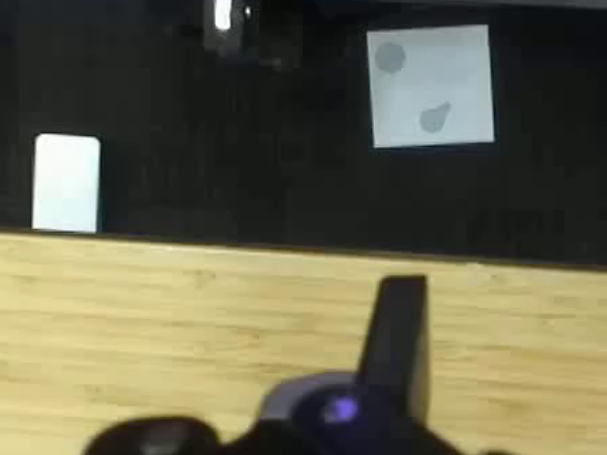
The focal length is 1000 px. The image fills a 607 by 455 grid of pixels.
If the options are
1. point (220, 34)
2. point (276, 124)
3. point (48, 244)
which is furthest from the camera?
point (276, 124)

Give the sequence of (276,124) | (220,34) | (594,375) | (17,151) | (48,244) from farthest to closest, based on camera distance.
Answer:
(17,151), (276,124), (220,34), (48,244), (594,375)

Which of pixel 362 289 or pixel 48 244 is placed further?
pixel 48 244

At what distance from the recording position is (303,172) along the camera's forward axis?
131.8cm

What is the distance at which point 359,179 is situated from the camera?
1300mm

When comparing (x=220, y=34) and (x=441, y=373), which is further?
(x=220, y=34)

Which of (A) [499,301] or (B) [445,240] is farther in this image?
(B) [445,240]

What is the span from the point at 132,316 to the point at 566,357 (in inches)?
6.50

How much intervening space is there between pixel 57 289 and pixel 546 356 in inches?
7.35

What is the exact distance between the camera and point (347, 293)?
0.380m

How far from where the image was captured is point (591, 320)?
1.197 ft

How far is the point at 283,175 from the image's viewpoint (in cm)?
132.6

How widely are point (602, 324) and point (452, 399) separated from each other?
0.213ft

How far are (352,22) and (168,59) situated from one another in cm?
24.4

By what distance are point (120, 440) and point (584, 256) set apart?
3.892 feet

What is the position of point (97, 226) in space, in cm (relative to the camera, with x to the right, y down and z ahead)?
(-26.1, -0.2, 140.1)

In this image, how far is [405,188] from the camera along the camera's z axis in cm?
128.6

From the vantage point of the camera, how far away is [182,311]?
15.67 inches

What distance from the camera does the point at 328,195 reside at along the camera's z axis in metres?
1.314

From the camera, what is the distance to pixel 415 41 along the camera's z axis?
1.254m

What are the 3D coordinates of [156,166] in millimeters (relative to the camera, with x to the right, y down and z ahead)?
(-184, -80, 1369)

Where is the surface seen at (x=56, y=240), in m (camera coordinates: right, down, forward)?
(-0.090, 0.004, 0.406)

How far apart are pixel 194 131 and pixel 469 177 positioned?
361 mm
